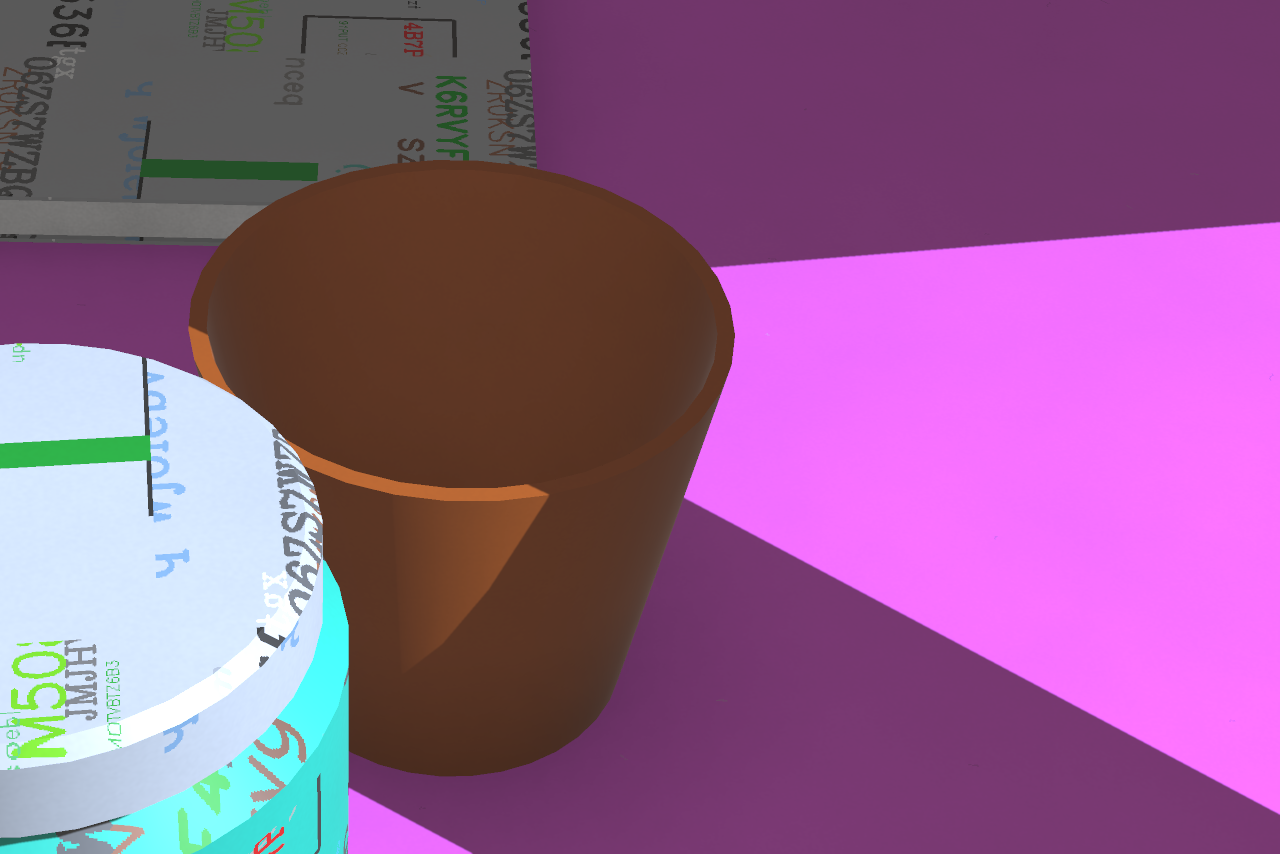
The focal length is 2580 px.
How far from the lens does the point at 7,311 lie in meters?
0.551

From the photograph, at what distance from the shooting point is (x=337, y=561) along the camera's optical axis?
419 mm

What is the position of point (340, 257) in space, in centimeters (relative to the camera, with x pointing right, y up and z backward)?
(-5.4, 3.1, -46.7)

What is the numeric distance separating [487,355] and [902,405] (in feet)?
0.350

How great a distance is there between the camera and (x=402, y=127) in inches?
23.33

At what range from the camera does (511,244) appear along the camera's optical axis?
47.4 centimetres

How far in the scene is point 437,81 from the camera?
23.94 inches

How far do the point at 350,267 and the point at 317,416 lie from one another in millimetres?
29

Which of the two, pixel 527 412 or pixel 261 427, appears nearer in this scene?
pixel 261 427

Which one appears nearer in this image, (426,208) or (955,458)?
(426,208)

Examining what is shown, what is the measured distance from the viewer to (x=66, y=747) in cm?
27.6

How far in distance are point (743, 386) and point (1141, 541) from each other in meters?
0.090

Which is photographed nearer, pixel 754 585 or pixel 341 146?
pixel 754 585

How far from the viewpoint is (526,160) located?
58.6 cm

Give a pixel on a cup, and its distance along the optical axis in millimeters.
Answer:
[475,389], 490 millimeters

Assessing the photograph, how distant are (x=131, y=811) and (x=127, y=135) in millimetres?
322

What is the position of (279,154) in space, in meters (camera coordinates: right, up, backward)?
(-0.081, 0.061, -0.581)

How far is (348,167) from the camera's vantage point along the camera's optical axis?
579 mm
